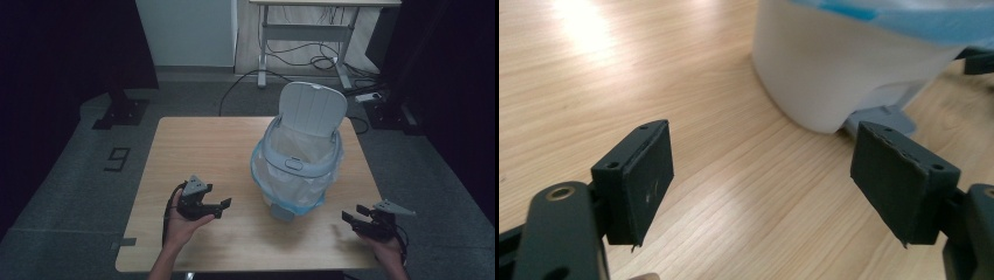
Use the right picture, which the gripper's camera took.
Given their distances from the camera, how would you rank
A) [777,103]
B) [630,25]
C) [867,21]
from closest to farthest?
1. [867,21]
2. [777,103]
3. [630,25]

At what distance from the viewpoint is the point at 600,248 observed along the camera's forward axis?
0.05 m

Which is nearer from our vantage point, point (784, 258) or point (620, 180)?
point (620, 180)

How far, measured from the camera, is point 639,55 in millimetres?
297

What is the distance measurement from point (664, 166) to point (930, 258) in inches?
8.62

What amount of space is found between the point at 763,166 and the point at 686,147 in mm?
71

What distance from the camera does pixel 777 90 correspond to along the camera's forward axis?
267 mm

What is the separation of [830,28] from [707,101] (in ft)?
0.46

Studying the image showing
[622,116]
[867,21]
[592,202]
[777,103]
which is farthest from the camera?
[777,103]

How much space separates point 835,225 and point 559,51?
1.100 feet

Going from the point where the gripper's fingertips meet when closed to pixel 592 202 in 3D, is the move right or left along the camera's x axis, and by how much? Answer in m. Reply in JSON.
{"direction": "left", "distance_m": 0.053}

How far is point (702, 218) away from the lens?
189 mm

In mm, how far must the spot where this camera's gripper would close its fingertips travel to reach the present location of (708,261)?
103

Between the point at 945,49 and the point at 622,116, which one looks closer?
the point at 945,49

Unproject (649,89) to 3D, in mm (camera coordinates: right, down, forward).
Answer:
(-101, -53, 265)

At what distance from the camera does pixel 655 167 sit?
0.09m

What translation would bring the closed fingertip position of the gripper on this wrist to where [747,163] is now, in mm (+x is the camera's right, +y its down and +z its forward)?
(-9, 15, 114)

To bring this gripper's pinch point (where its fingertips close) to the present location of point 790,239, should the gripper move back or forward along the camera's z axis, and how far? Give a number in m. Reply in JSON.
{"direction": "forward", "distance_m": 0.077}

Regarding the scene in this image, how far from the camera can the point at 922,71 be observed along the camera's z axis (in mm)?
209

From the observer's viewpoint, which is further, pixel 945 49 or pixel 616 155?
pixel 945 49

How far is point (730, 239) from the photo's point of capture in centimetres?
18.3

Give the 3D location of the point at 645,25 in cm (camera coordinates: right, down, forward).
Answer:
(-13.5, -15.5, 34.1)

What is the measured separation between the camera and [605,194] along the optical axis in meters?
0.07

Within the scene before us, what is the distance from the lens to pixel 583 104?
0.24 m

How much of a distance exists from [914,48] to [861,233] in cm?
14.5

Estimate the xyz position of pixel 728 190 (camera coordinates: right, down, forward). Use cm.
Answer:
(-1.4, 4.2, 20.7)

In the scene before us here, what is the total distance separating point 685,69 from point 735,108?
0.08 m
